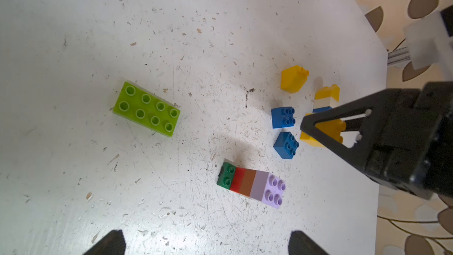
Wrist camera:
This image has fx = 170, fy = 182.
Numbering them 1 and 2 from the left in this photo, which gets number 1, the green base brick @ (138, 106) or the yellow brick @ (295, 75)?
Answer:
the green base brick
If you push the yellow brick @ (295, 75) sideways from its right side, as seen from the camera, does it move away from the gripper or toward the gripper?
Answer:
toward the gripper
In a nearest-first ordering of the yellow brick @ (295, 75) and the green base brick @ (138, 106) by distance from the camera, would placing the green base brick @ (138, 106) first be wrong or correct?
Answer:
correct
